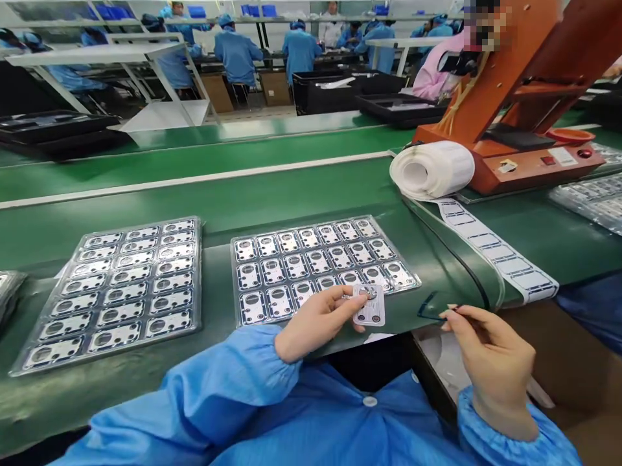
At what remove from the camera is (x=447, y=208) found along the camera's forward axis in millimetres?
480

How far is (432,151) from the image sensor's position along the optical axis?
0.441m

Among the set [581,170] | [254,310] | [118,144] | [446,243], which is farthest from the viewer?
[118,144]

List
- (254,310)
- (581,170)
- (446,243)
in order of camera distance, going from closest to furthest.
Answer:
1. (254,310)
2. (446,243)
3. (581,170)

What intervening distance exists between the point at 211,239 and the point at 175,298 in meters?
0.197

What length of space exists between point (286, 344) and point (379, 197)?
1.692 ft

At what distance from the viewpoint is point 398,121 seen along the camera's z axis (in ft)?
3.097

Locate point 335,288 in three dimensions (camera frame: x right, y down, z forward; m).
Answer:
(0.033, 0.096, 0.267)

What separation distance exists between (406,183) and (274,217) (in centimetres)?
36.9

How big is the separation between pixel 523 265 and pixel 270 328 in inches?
19.40

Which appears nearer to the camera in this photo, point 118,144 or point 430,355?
point 430,355

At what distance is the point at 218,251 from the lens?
0.460 m

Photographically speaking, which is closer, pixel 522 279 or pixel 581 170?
pixel 522 279

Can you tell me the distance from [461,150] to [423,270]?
362 millimetres

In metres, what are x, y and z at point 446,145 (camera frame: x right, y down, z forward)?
(0.300, -0.257, 0.442)

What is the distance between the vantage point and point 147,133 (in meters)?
1.805

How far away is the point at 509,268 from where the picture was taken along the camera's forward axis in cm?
37.8

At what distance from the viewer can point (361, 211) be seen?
20.31 inches

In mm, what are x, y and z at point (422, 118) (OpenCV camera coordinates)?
(523, -710, 943)

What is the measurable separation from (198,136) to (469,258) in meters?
1.761

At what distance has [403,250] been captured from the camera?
0.412 m

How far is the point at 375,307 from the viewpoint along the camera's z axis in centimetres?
25.6
